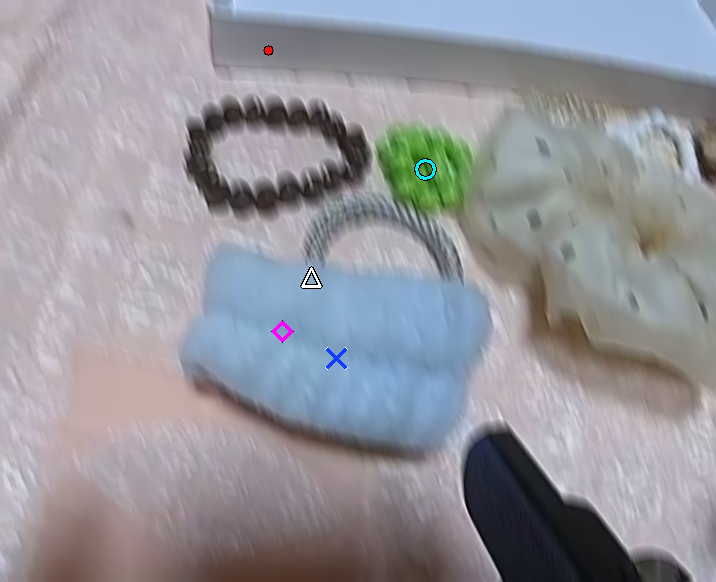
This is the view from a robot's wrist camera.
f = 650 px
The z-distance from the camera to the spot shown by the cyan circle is 25 cm.
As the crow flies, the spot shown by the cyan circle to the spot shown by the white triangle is 10 cm.
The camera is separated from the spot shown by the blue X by 17 cm.
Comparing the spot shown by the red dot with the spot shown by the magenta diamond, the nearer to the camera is the spot shown by the magenta diamond.
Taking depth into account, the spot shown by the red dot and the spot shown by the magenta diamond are 15 cm apart.
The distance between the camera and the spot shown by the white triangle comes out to 18 cm.
